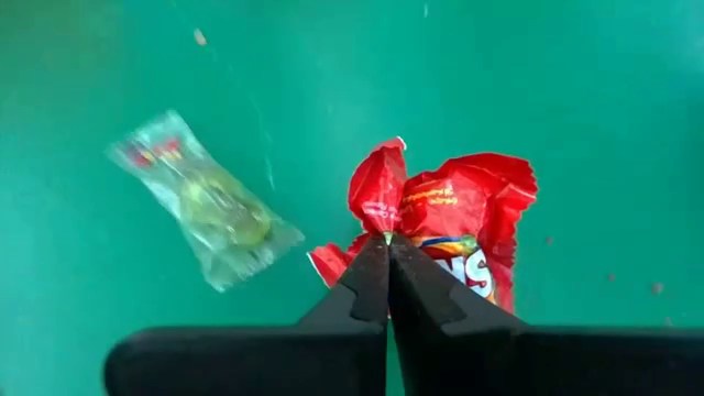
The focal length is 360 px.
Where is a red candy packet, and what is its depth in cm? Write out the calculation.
Location: (453, 208)
Edge pixels: (350, 202), (515, 235)
Apparent size = √((515 - 350)² + (235 - 202)²) = 168 px
Actual size ≈ 5.6 cm
Distance = focal length × actual size / apparent size = 360 × 5.6 / 168 = 12.0 cm
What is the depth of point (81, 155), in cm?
15.8
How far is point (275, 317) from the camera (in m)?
0.134
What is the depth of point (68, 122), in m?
0.164
